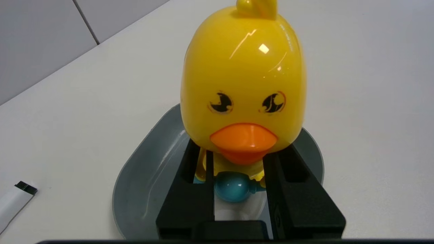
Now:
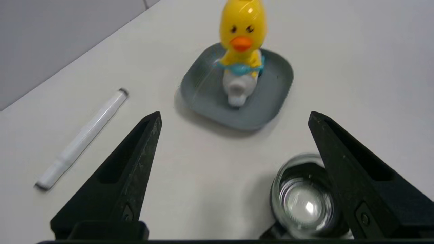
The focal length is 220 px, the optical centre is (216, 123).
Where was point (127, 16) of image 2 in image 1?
[63, 58]
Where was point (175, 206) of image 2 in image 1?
out of view
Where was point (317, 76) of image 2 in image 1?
[350, 141]
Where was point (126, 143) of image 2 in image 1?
on the gripper
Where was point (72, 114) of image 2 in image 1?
out of view
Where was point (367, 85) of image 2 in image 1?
out of view
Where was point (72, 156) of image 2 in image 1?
out of view
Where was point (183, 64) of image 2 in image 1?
[136, 128]
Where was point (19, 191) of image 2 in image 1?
out of view
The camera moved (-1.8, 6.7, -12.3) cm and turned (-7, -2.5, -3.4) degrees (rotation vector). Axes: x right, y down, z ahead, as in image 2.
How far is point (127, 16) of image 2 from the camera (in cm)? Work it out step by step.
Same point in image 1: (63, 58)
Lens distortion: small
With the camera's turn undone = (63, 58) rotated by (7, 2.5, 3.4) degrees = (75, 21)
Parallax in x = 75 - 127 = -52 px
Pixels from centre = 75 - 216 = -141 px
Depth = (focal length · move right - pixels from centre · move ahead) / parallax = (220 · (-1.8) - (-141) · (-12.3)) / (-52) = (-396 - 1734.3) / (-52) = -2130.3 / (-52) = 41.0 cm
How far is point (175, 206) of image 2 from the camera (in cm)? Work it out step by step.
Same point in image 1: out of view, so can't triangulate
Depth by eye ≈ 23.5 cm
